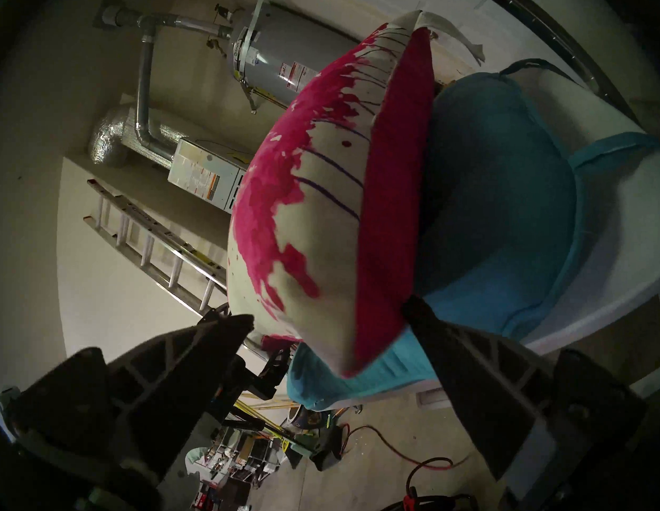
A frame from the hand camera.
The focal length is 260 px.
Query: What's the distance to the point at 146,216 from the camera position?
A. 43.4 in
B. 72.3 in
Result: B.
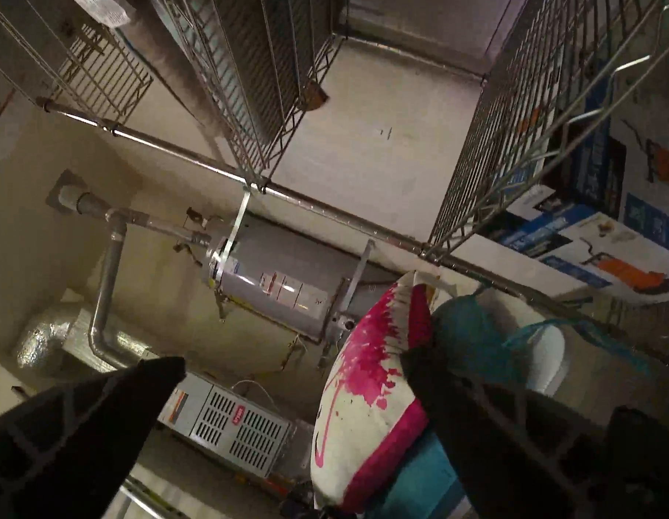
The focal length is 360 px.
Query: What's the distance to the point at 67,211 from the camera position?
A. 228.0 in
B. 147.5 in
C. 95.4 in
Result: C.
